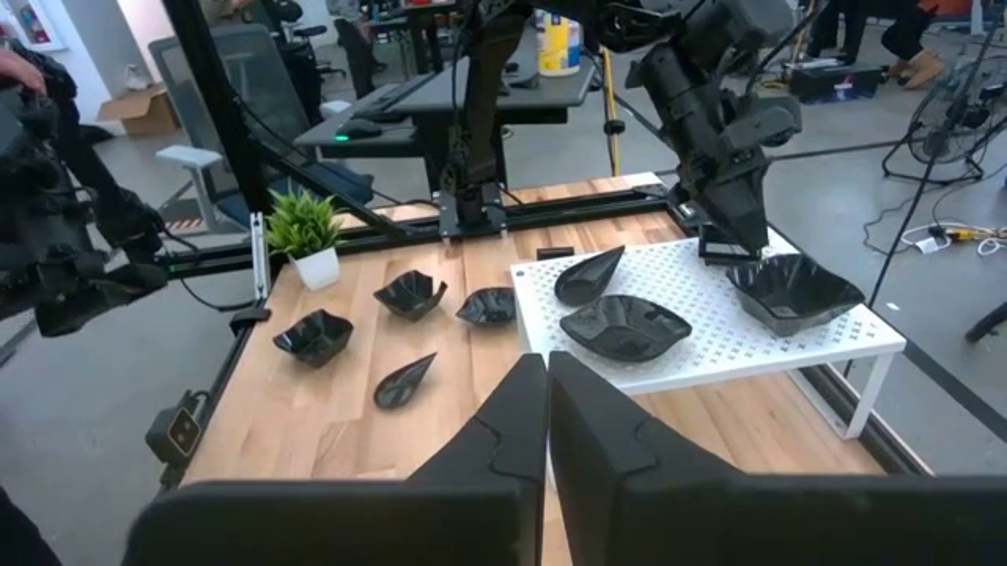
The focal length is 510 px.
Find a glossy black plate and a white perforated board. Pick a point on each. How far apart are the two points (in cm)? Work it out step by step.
Glossy black plate: at (623, 327), depth ≈ 44.4 cm
White perforated board: at (732, 348), depth ≈ 45.0 cm
Offset in the image plane ≈ 10.0 cm
Depth offset = 45.0 - 44.4 = 0.6 cm
Straight-line distance = sqrt(offset in the image plane^2 + depth offset^2) = sqrt(10.0^2 + 0.6^2) = 10.0 cm
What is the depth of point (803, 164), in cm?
299.3
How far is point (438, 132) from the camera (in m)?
1.232
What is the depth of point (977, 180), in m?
2.626
